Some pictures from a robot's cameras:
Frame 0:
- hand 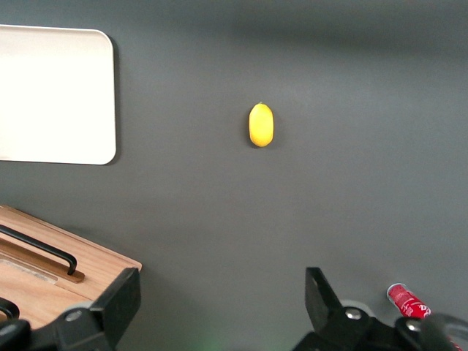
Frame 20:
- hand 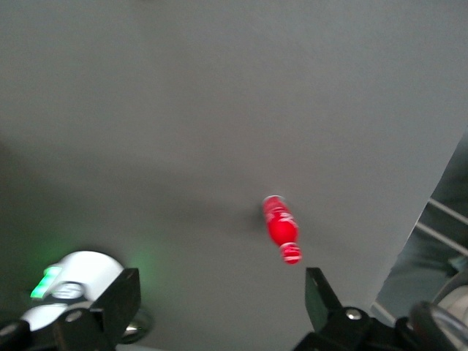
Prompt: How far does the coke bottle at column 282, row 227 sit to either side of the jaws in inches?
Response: 3.3in to the right

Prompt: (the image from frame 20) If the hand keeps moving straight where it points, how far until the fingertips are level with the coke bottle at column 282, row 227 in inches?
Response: about 12.1in

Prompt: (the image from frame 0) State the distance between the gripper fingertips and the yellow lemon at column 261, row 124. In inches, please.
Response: about 16.5in

